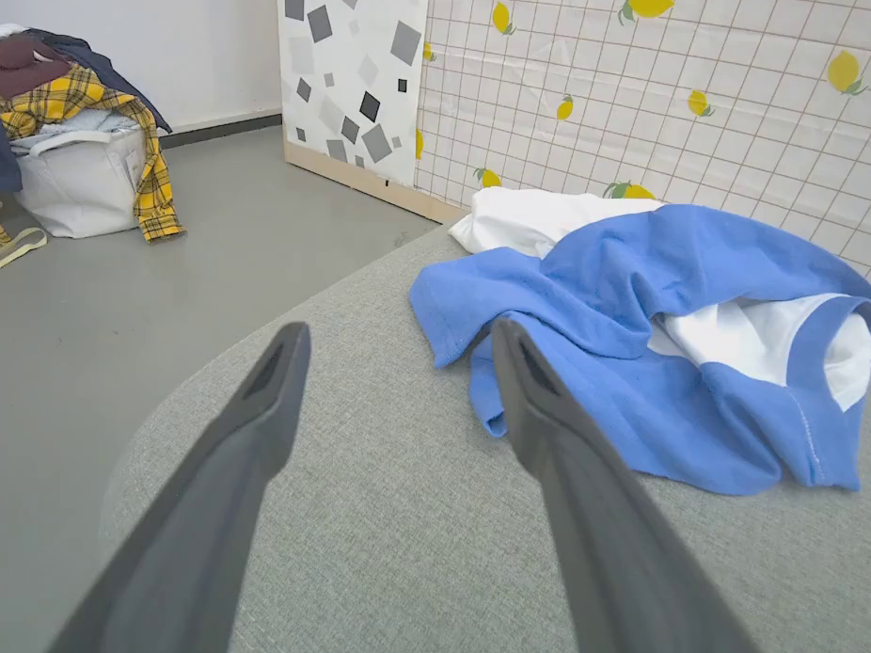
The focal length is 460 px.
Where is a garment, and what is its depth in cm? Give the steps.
Location: (629, 358)
Endpoints: (419, 273), (867, 391)
Apparent size = √((867 - 419)² + (391 - 273)²) = 463 px
Physical size ≈ 26.1 cm
Distance = focal length · physical size / apparent size = 460 · 26.1 / 463 = 25.9 cm
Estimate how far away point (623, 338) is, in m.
0.27
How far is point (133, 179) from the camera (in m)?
1.10
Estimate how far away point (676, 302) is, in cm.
27.9
